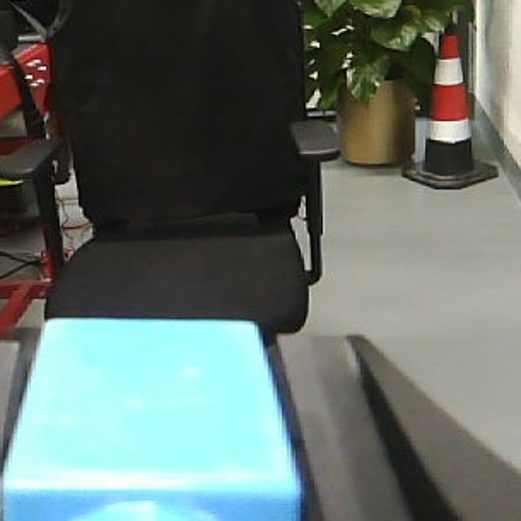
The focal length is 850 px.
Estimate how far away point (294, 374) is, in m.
0.10
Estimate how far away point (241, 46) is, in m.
1.76
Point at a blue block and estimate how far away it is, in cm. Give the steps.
Location: (149, 484)
Opposite edges: (5, 463), (294, 463)
Size in pixels = 294 − 5 = 289 px
Actual size ≈ 2.7 cm
Depth = focal length × actual size / size in pixels = 850 × 2.7 / 289 = 7.9 cm
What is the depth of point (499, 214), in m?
2.60
